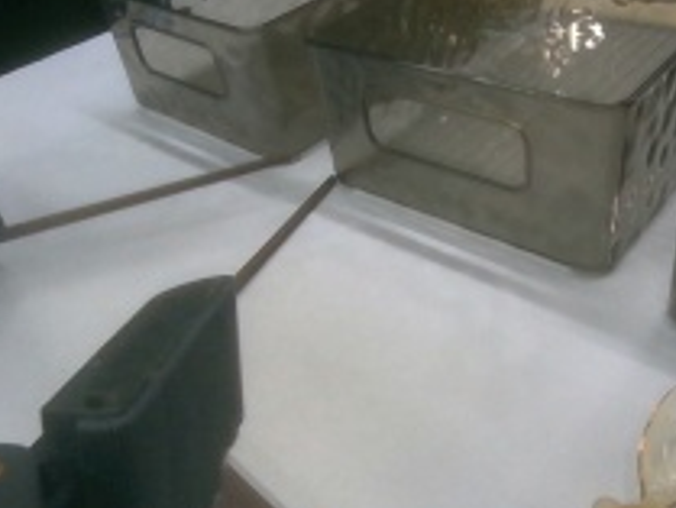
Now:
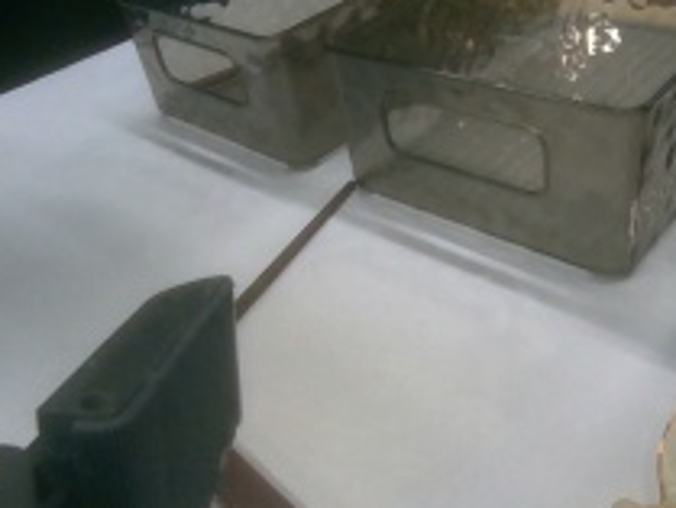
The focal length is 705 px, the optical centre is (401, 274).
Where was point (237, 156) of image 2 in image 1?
[217, 151]
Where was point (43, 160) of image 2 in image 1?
[19, 153]
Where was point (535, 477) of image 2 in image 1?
[515, 475]
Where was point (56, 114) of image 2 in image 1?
[32, 107]
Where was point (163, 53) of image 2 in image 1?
[141, 44]
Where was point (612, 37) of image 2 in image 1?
[596, 32]
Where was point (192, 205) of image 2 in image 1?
[171, 200]
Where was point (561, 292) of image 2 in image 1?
[542, 289]
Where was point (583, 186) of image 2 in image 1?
[565, 182]
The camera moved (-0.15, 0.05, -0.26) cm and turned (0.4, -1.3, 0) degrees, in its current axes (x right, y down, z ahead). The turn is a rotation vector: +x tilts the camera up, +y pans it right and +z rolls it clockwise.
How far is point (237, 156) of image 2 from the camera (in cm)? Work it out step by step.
Match in image 1: (217, 151)
Lens distortion: small
With the camera's turn undone = (217, 151) rotated by (-0.4, 1.3, 0) degrees = (234, 157)
Parallax in x = 234 − 237 = -3 px, too small to triangulate
Depth by eye ≈ 40.8 cm
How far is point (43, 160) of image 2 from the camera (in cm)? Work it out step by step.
Match in image 1: (19, 153)
Lens distortion: small
With the camera's turn undone = (19, 153) rotated by (-0.4, 1.3, 0) degrees = (40, 159)
Parallax in x = 40 − 43 = -3 px, too small to triangulate
Depth by eye ≈ 43.8 cm
